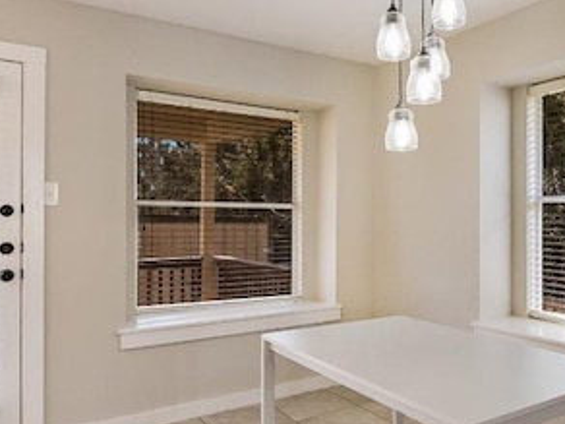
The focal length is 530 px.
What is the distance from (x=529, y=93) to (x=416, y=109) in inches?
31.3

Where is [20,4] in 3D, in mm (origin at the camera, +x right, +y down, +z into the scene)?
(-1294, -1067, 3175)

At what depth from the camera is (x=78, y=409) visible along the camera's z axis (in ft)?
10.7

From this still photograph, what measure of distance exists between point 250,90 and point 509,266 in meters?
2.05

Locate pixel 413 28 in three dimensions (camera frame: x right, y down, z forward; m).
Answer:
(0.80, -1.11, 3.15)

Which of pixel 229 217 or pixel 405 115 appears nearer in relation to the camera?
pixel 405 115

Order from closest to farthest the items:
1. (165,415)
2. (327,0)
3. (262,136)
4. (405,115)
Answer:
(405,115) < (327,0) < (165,415) < (262,136)

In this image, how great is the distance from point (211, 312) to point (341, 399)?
1.08 metres

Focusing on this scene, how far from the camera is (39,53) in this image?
320 cm

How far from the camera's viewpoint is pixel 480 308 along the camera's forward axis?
304 centimetres

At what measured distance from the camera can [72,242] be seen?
3.28m

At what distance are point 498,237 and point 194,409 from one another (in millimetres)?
2192

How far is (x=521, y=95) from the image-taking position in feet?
10.1

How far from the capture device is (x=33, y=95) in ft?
10.4

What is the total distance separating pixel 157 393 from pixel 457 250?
203cm

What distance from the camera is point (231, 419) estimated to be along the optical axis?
3452 millimetres

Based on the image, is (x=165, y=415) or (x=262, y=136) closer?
(x=165, y=415)

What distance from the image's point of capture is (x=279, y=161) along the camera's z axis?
163 inches

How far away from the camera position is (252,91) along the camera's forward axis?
3.70 meters

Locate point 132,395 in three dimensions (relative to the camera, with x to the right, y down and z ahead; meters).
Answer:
(-0.83, 1.09, 3.39)

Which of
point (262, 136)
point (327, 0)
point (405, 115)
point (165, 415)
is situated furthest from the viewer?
point (262, 136)

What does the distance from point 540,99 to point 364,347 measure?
1969 millimetres

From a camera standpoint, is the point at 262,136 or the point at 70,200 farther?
the point at 262,136
